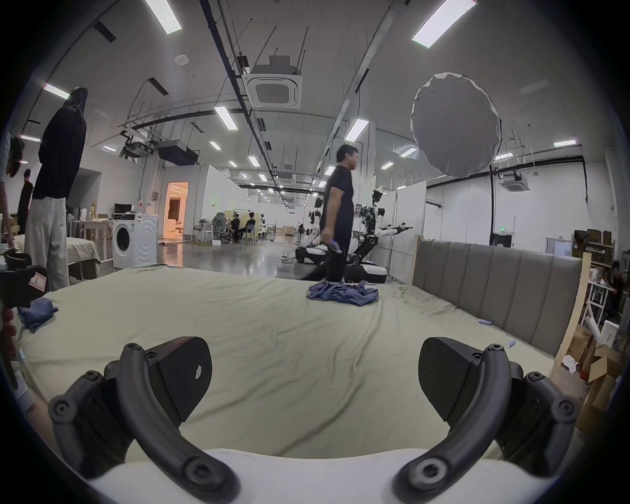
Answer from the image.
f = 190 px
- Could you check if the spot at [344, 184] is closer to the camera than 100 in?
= yes
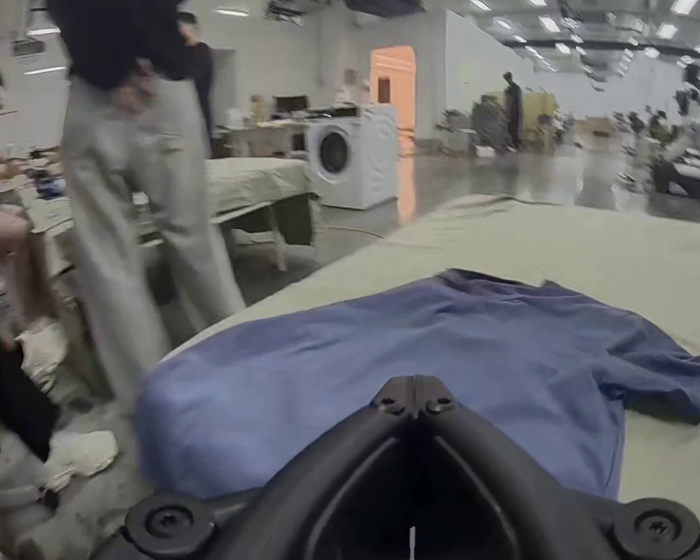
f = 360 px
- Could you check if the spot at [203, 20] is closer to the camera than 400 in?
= yes
